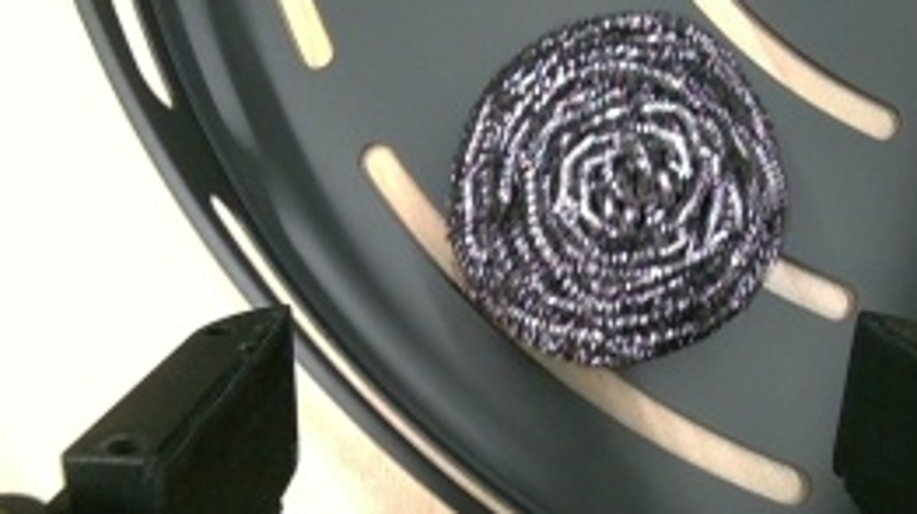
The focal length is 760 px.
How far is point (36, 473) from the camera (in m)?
0.164
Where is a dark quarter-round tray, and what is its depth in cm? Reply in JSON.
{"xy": [208, 85], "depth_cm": 16.6}
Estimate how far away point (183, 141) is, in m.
0.145
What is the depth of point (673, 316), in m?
0.127
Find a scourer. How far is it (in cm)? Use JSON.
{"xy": [621, 187], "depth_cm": 12.6}
